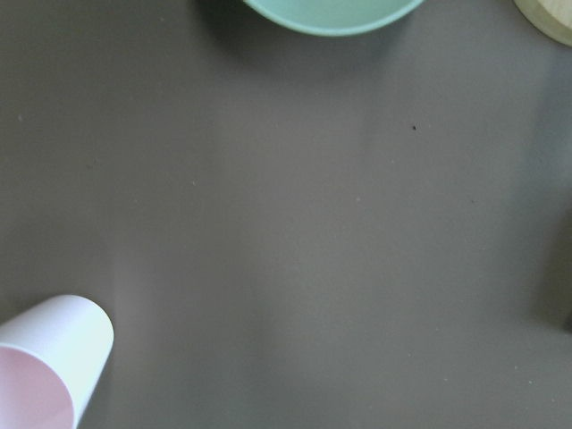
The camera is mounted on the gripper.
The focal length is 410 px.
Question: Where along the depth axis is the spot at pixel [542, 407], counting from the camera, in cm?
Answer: About 32.2 centimetres.

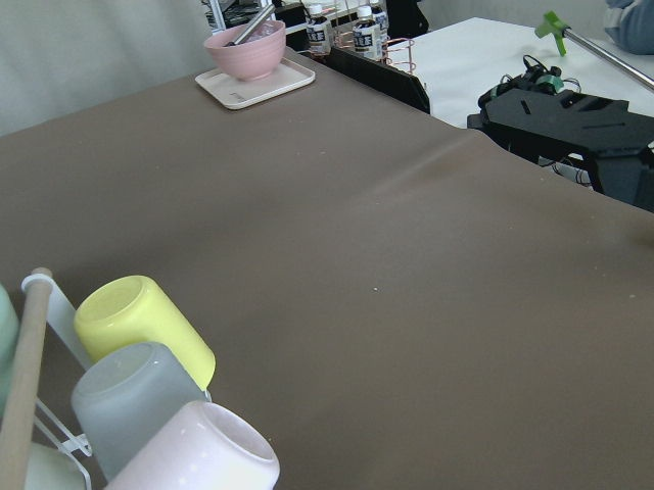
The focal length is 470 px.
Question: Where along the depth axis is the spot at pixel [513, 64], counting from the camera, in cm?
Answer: About 116.7 centimetres.

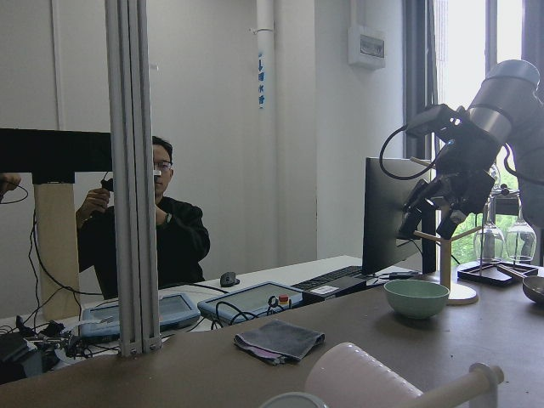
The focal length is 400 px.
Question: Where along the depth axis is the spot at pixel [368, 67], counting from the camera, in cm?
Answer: About 276.1 centimetres.

